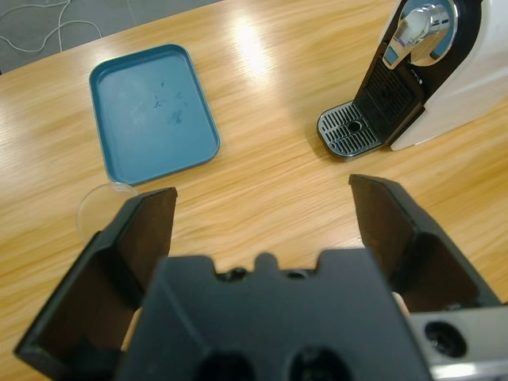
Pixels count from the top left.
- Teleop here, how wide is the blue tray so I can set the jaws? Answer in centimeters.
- 17.0 centimeters
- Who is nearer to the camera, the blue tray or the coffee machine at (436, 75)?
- The coffee machine
